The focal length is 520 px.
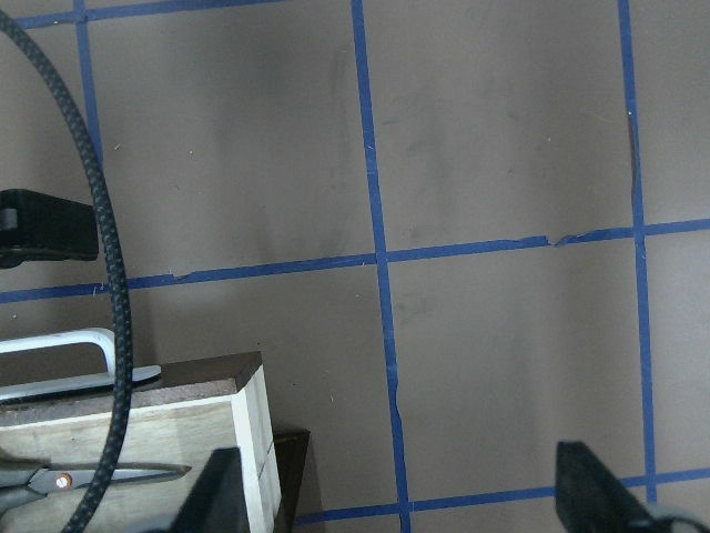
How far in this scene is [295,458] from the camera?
43.1cm

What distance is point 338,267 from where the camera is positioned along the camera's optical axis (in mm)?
473

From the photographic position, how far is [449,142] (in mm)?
465

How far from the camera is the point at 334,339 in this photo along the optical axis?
1.567 feet

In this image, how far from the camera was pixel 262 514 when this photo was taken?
0.30m

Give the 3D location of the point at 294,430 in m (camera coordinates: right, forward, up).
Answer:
(-0.058, 0.484, -0.152)

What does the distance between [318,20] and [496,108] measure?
6.93 inches

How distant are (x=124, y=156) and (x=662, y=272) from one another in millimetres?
504

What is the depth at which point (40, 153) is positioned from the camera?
460 millimetres

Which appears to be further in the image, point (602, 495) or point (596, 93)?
point (596, 93)

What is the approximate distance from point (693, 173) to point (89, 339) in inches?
20.66

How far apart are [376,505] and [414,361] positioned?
14.4cm

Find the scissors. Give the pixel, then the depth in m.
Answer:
[56,481], 0.354 m

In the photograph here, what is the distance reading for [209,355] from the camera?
0.48 m

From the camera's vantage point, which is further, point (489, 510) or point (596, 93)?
point (489, 510)

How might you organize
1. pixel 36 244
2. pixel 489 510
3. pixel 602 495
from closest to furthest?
pixel 602 495 < pixel 36 244 < pixel 489 510

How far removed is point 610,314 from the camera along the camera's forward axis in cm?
48.0

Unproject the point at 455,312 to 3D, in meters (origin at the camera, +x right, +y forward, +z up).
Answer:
(0.092, 0.477, -0.041)
